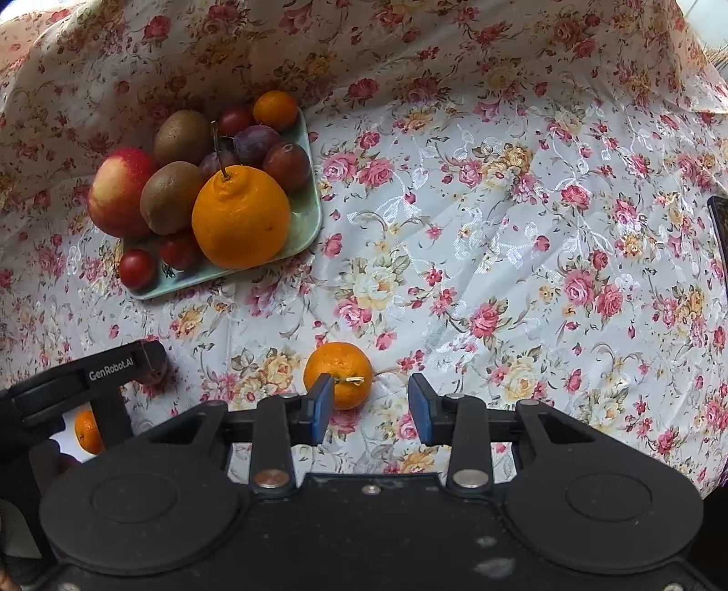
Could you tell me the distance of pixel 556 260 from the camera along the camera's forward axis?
223 mm

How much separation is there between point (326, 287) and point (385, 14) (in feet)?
0.677

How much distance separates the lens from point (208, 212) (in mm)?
177

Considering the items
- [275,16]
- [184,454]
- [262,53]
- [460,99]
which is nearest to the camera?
[184,454]

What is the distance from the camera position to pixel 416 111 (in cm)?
25.0

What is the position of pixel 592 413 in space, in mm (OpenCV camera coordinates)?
(161, 85, 201)

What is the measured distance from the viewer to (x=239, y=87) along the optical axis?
22.3 centimetres

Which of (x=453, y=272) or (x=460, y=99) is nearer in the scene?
(x=453, y=272)

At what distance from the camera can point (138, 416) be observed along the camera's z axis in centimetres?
22.2

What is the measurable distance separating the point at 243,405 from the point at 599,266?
28.4 centimetres

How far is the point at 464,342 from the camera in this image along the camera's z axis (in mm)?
217

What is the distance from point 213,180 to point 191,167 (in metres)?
0.036

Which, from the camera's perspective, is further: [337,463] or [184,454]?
[337,463]

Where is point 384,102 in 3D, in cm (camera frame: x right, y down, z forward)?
(0.9, -16.1, 24.7)

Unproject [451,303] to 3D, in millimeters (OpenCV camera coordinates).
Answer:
(52, 4, 222)

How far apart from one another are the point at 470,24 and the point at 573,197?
0.158m

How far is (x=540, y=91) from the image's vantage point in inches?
9.55

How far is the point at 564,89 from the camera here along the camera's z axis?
9.38 inches

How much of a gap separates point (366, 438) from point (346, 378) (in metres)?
0.055

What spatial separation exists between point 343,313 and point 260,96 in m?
0.196

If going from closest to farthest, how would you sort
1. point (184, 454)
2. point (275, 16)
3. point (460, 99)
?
point (184, 454), point (275, 16), point (460, 99)

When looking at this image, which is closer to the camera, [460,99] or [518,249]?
[518,249]

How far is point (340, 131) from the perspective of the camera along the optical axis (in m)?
0.253
